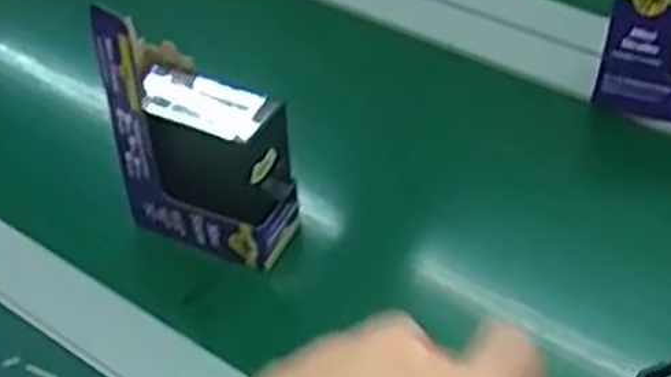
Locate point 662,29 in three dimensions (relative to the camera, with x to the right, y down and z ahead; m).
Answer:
(0.193, -0.094, 0.576)

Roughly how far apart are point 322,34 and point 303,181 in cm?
21.0

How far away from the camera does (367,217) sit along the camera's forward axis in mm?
1345

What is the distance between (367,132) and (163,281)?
442 mm

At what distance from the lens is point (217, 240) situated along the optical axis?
54.3cm

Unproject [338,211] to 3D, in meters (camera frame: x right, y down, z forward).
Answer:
(0.004, 0.034, 1.348)

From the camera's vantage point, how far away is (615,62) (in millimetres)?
603

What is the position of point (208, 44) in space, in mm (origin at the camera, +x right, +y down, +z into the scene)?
(-178, -201, 1311)

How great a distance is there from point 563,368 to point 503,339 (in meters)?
0.191

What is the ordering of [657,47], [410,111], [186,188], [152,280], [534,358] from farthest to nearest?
[152,280] > [410,111] > [657,47] > [186,188] > [534,358]

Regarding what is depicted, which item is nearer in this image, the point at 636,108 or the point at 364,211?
the point at 636,108

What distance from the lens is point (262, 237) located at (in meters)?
0.531

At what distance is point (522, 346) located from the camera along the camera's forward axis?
0.318 metres

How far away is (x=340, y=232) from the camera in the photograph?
1353 mm

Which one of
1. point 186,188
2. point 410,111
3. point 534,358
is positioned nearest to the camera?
point 534,358

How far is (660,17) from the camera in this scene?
22.48 inches

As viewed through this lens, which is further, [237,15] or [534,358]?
[237,15]

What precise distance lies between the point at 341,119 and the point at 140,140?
2.588ft

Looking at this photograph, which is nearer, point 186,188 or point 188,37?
point 186,188

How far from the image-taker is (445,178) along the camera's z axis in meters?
1.303

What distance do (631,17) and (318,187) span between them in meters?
0.787

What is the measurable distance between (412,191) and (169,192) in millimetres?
812

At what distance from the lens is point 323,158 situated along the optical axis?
4.329 feet
